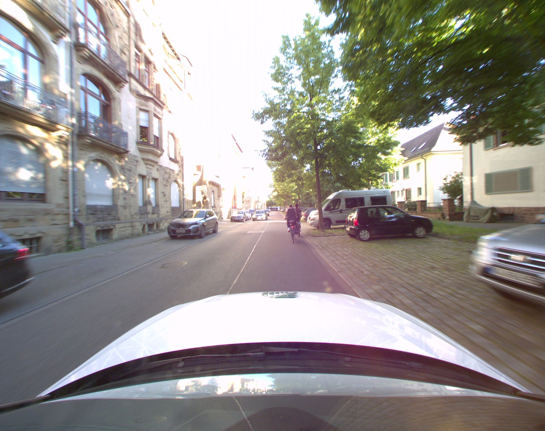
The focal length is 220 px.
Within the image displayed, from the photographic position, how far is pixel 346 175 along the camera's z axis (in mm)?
11645

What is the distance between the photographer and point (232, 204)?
3888cm

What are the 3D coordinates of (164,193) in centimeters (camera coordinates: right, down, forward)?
(-779, -157, 1600)

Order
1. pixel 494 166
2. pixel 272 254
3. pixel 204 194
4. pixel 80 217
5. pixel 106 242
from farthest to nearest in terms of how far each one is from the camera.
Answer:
pixel 204 194
pixel 494 166
pixel 106 242
pixel 80 217
pixel 272 254

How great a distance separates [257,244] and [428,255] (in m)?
5.98

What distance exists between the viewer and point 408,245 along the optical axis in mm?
7462

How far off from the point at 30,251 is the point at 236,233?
32.1ft

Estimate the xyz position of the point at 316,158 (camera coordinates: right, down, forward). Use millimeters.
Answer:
(2462, -3112, 12025)

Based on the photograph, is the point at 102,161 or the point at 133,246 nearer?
the point at 133,246

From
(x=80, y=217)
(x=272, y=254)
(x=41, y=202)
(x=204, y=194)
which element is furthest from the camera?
(x=204, y=194)

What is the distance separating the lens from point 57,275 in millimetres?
5644

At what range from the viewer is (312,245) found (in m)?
9.00

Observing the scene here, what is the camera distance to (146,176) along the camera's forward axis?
1378 cm

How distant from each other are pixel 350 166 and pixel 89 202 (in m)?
12.4

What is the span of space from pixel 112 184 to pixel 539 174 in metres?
21.8

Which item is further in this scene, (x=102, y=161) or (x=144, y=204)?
(x=144, y=204)

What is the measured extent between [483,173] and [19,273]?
2097 cm

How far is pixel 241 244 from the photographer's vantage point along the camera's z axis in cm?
925

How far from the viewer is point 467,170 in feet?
49.7

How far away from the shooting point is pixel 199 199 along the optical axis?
2347cm

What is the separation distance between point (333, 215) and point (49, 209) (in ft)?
43.4

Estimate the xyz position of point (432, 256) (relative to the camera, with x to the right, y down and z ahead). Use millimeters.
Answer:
(4348, 1087, 5914)

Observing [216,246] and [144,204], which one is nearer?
[216,246]
